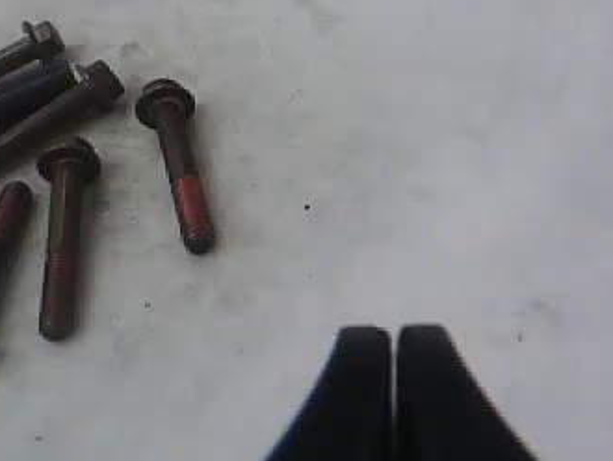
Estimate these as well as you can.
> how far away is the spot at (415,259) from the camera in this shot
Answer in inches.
I'd say 10.3 inches.
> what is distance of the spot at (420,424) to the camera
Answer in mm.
Approximately 92 millimeters.
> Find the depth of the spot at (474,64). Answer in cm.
It's roughly 30.5 centimeters from the lens.
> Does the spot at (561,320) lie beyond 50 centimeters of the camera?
no
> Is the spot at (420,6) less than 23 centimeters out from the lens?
no
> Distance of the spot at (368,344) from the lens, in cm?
The depth is 10.9 centimeters.
